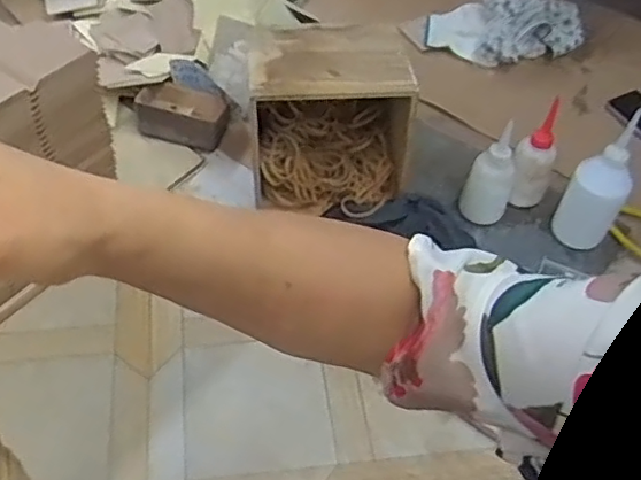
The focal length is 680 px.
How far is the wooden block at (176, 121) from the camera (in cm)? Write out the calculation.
Edge pixels: (133, 102), (227, 127)
Actual size ≈ 14.6 cm
Size in pixels = sqrt((227 - 133)^2 + (127 - 102)^2) = 97 px
Depth = focal length * actual size / size in pixels = 680 * 14.6 / 97 = 102.4 cm
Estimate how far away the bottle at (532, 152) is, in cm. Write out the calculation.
Edge pixels: (558, 97), (515, 206)
Actual size ≈ 16.0 cm
Size in pixels = sqrt((558 - 515)^2 + (206 - 97)^2) = 117 px
Depth = focal length * actual size / size in pixels = 680 * 16.0 / 117 = 93.0 cm
